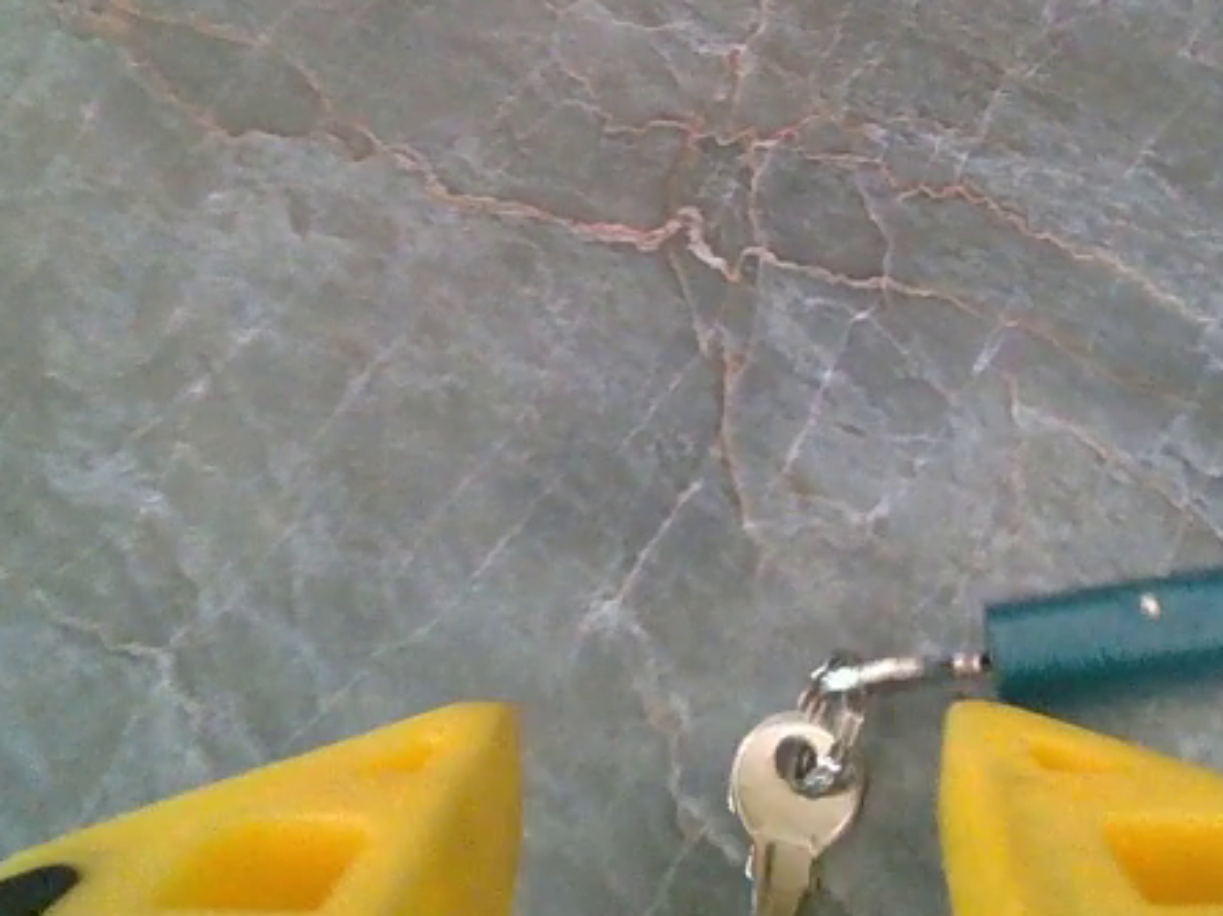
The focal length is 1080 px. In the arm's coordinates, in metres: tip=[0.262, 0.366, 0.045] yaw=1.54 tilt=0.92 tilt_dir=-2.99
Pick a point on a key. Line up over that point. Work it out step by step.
Key: at (788, 796)
Spot straight below the gripper: (792, 777)
Offset right in the picture ≈ -0.001 m
Offset up in the picture ≈ -0.002 m
Picture right, in the arm's axes = (cos(yaw), sin(yaw)) = (cos(1.54), sin(1.54)) = (0.031, 1.000)
Picture up, in the arm's axes = (-sin(yaw), cos(yaw)) = (-1.000, 0.031)
Move = offset right · picture right + offset up · picture up = -0.001 · (0.031, 1.000) + (-0.002) · (-1.000, 0.031) = (0.002, -0.001) m
New position = tip + move = (0.262, 0.366) + (0.002, -0.001) = (0.264, 0.365) m
Distance to move = √(0.002² + (-0.001)²) = 0.002 m
Lined up before moving (within 0.02 m)? 0.002 < 0.02, so yes
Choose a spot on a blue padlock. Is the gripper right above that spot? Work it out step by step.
Blue padlock: at (1128, 632)
Spot straight below the gripper: (792, 777)
Offset right in the picture ≈ 0.036 m
Offset up in the picture ≈ 0.011 m
Picture right, in the arm's axes = (cos(yaw), sin(yaw)) = (cos(1.54), sin(1.54)) = (0.031, 1.000)
Picture up, in the arm's axes = (-sin(yaw), cos(yaw)) = (-1.000, 0.031)
Move = offset right · picture right + offset up · picture up = 0.036 · (0.031, 1.000) + 0.011 · (-1.000, 0.031) = (-0.010, 0.036) m
New position = tip + move = (0.262, 0.366) + (-0.010, 0.036) = (0.252, 0.402) m
Distance to move = √((-0.010)² + 0.036²) = 0.037 m
Lined up (within 0.02 m)? 0.037 ≥ 0.02, so no
